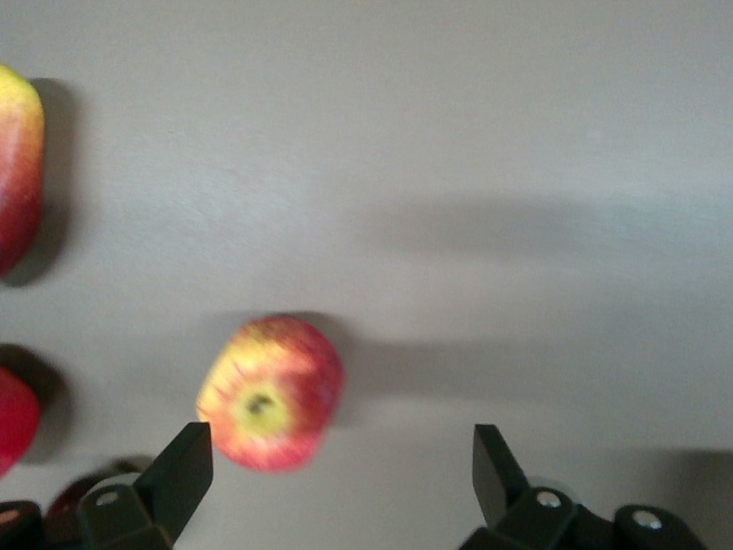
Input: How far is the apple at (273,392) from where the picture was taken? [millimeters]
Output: Roughly 201 mm
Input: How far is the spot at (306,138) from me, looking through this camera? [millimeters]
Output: Roughly 245 mm
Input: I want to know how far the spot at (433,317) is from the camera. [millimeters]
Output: Roughly 257 mm
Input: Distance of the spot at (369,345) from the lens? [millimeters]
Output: Roughly 261 mm
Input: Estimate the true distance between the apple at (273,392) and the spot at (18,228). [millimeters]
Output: Roughly 161 mm
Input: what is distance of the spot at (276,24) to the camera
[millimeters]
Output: Roughly 238 mm
